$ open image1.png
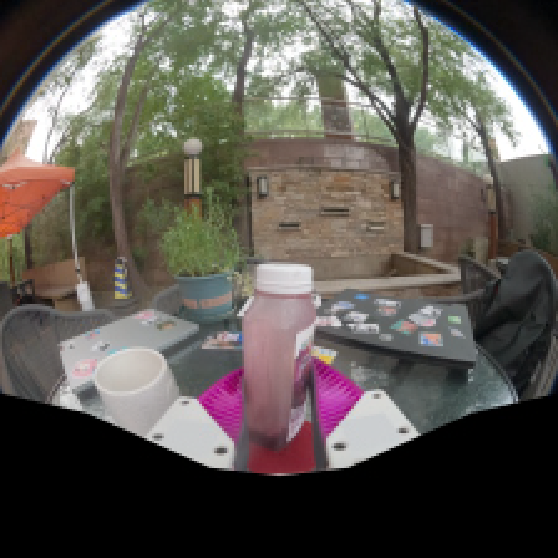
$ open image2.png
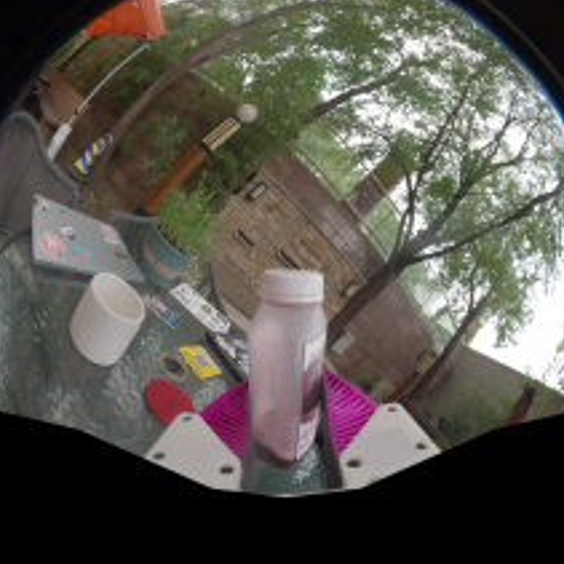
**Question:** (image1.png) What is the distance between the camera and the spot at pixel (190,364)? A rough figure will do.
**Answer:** Approximately 0.3 m.

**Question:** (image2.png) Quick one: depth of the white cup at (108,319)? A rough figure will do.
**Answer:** Looks like 0.2 m.

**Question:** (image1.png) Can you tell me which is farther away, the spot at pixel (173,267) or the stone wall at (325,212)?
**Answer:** The farther one is the stone wall at (325,212).

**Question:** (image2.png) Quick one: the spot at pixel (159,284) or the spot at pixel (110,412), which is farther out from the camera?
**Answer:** The more distant is the spot at pixel (159,284).

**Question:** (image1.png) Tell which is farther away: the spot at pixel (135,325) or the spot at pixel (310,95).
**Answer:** The spot at pixel (310,95) is the farther one.

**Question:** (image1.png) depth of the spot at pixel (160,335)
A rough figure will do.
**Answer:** 0.4 m from the camera.

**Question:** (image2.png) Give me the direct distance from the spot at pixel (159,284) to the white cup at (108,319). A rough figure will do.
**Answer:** 0.4 m

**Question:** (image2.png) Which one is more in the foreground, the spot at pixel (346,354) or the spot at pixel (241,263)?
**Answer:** That's the spot at pixel (241,263).

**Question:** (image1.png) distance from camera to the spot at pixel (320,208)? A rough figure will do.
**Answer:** The spot at pixel (320,208) sits about 3.1 m away.

